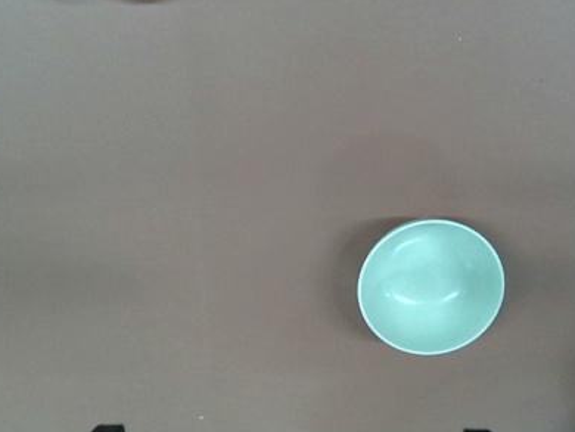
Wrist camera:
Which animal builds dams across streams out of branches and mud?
The beaver

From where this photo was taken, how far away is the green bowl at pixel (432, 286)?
approximately 0.556 m

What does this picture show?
It shows a pale green bowl sitting on a plain brownish-grey surface, seen from above.

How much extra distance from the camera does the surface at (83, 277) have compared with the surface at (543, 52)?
approximately 0.102 m

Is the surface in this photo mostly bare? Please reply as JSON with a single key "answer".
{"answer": "yes"}

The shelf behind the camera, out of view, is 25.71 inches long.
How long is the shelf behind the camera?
25.71 inches

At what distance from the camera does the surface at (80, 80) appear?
approximately 0.540 m

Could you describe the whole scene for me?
A plain brownish-grey surface fills the view from above, with a smooth, pale mint-green bowl resting to the right of centre. Light reflects off the inside of the bowl, and soft shadows fall around it. Small dark shapes just peek in at the bottom edge, and a bit of something dark shows at the top left.

